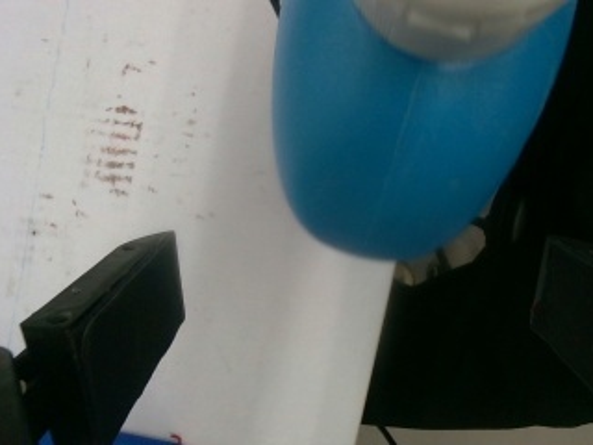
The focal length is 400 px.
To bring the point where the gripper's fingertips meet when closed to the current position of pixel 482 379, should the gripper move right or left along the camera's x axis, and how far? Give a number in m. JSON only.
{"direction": "right", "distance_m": 0.182}

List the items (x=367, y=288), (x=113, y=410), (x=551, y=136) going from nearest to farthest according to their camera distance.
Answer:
(x=113, y=410)
(x=367, y=288)
(x=551, y=136)

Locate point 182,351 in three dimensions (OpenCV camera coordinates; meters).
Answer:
(-0.094, 0.107, 0.339)

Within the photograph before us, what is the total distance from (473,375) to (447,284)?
102 mm

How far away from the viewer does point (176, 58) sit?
1.080ft

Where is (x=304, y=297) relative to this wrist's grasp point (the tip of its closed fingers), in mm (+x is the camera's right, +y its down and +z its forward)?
(-8, 54, 220)

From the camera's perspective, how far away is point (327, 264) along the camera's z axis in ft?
1.08

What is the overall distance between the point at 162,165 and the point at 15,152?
0.12 metres

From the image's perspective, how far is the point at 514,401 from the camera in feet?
1.34

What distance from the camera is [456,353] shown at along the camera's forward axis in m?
0.42

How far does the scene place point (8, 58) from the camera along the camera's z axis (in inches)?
13.18

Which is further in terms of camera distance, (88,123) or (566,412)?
(566,412)

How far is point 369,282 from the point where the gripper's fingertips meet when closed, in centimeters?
22.6

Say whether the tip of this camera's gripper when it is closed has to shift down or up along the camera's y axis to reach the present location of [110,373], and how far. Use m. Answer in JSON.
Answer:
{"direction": "down", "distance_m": 0.019}

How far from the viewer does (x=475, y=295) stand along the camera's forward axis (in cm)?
43.6

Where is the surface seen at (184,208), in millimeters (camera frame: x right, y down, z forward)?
(-91, -11, 334)

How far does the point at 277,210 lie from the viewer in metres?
0.33

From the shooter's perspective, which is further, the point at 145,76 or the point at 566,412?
the point at 566,412

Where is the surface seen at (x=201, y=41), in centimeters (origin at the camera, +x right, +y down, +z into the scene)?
(-7.6, -14.6, 32.8)

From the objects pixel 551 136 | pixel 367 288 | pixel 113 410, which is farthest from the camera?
pixel 551 136

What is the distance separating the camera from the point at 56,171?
0.34 meters

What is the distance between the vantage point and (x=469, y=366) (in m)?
0.42

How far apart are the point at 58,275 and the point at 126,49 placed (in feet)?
0.64

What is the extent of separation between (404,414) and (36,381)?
18.33 inches

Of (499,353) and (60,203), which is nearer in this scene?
(60,203)

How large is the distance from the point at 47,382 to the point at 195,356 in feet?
0.95

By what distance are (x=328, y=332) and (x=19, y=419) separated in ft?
0.96
